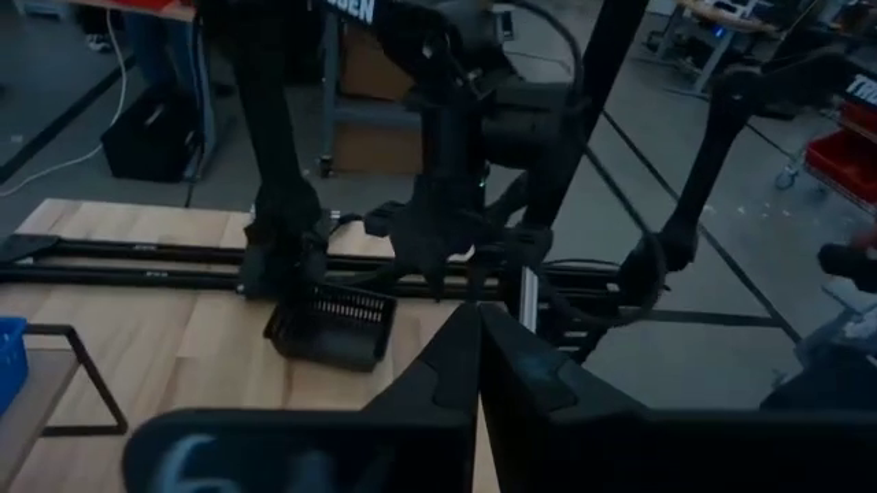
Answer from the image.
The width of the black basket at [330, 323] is 0.159 m.
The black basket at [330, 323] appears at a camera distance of 0.647 m.
